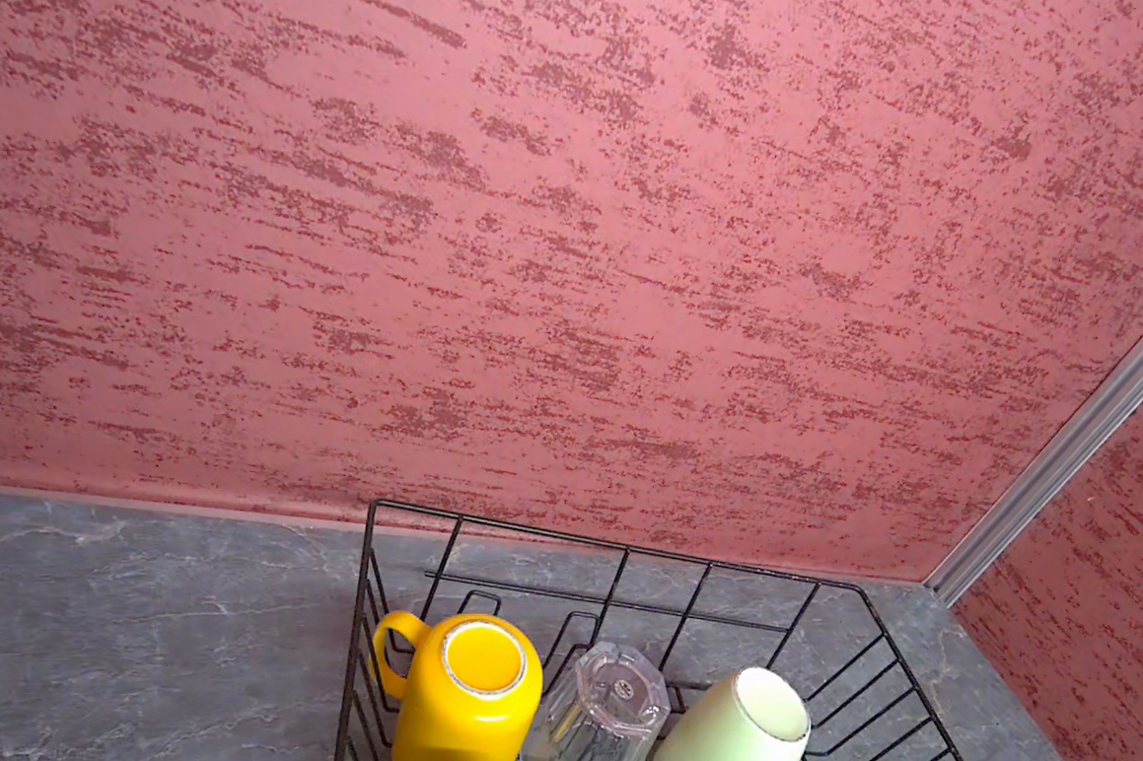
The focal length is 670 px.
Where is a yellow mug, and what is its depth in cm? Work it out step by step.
Pixel: (471, 688)
Edge pixels: (401, 709), (541, 687)
Apparent size = √((541 - 401)² + (709 - 687)²) = 142 px
Physical size ≈ 8.2 cm
Distance from the camera = focal length × physical size / apparent size = 670 × 8.2 / 142 = 38.7 cm
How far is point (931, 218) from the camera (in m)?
0.574
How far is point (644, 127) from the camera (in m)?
0.471
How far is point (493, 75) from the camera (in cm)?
42.9
